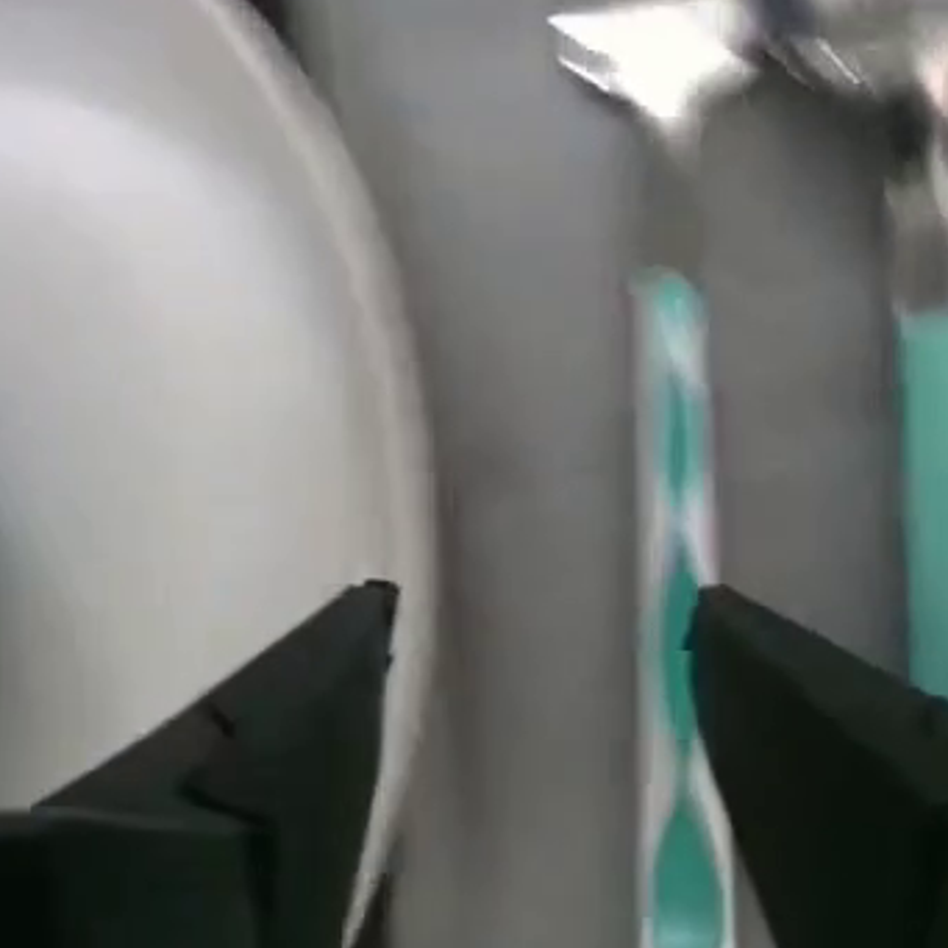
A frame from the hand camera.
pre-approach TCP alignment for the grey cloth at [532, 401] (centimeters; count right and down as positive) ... (-0.1, -1.6)
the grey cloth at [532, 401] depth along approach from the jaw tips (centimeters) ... 4.4
